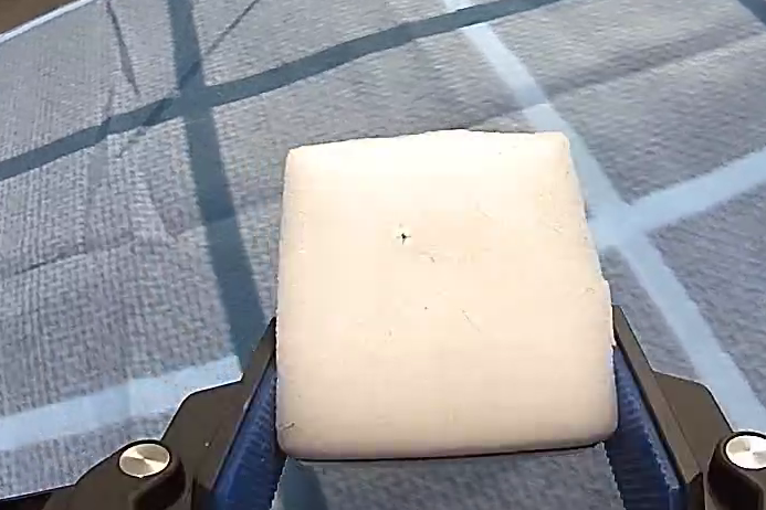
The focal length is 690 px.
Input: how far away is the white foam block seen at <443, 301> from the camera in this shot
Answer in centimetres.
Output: 10.6
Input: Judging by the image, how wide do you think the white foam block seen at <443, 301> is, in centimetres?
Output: 5.3
